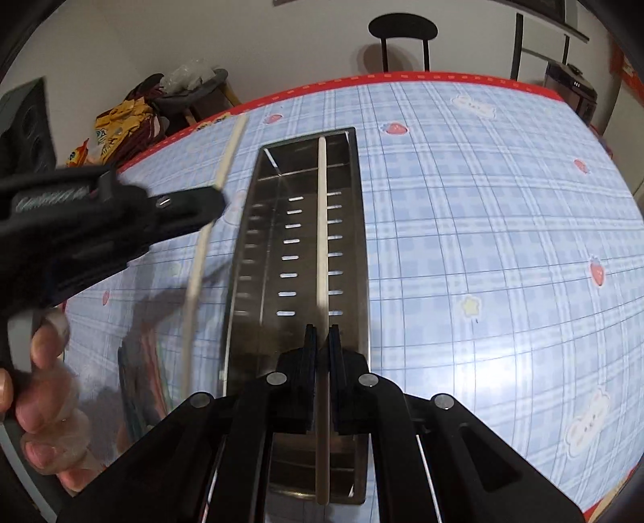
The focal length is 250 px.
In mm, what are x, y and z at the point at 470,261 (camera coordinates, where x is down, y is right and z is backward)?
(-5, 116, -166)

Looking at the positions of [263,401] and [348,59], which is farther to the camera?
[348,59]

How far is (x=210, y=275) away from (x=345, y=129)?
0.19 metres

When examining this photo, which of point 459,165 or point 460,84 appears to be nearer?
point 459,165

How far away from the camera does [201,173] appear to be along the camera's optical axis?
12.07 inches

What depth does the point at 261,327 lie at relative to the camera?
0.616 ft

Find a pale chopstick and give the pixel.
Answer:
(322, 241)

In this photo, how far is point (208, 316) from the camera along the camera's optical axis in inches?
8.20

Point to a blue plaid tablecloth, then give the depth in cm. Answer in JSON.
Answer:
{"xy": [483, 241], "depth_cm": 16.9}

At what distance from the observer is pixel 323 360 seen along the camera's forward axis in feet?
0.38

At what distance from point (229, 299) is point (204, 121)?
0.43 m

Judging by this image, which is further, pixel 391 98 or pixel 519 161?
pixel 391 98

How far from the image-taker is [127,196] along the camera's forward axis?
0.202ft

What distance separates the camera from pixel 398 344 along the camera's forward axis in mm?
159

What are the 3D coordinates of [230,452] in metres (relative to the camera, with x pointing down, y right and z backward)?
(0.046, -0.022, -0.046)

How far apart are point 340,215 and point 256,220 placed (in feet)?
0.24

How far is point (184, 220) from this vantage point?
106 millimetres

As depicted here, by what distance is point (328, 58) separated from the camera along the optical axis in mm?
787

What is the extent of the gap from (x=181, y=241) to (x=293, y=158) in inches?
6.31

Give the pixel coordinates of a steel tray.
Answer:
(257, 225)
